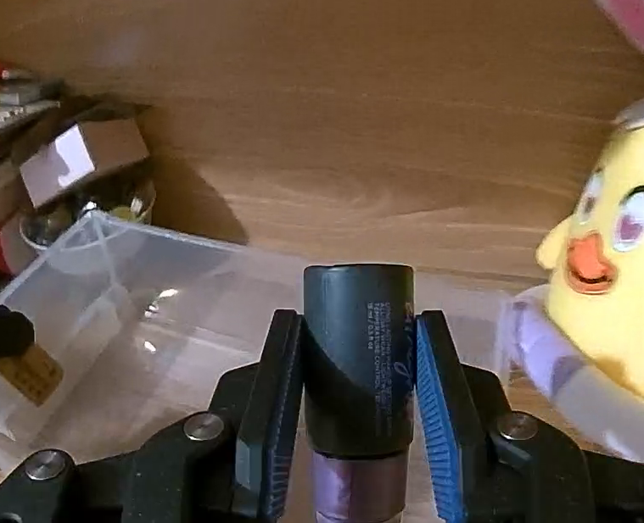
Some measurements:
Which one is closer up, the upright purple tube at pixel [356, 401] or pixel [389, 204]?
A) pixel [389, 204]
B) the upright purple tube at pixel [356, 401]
B
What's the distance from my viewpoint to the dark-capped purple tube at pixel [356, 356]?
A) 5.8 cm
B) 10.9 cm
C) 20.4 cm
B
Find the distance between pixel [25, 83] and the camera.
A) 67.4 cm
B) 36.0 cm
B
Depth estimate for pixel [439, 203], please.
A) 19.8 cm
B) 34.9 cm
B
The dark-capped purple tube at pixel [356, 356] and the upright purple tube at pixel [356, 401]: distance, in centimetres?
1.0 cm.
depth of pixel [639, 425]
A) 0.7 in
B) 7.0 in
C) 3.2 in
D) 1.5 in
B
